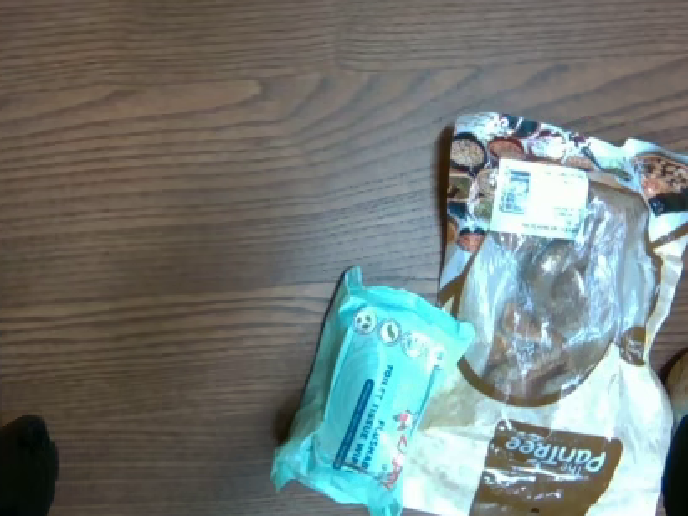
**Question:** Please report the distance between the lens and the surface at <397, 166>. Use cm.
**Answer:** 32.4 centimeters

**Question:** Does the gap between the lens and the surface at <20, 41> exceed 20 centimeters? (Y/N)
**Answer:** Y

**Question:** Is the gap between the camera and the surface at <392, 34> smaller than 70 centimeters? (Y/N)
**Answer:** Y

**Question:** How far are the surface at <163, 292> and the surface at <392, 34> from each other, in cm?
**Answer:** 20.5 centimeters

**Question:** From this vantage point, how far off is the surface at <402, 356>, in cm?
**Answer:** 29.2 centimeters

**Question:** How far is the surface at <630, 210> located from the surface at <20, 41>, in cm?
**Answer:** 36.3 centimeters

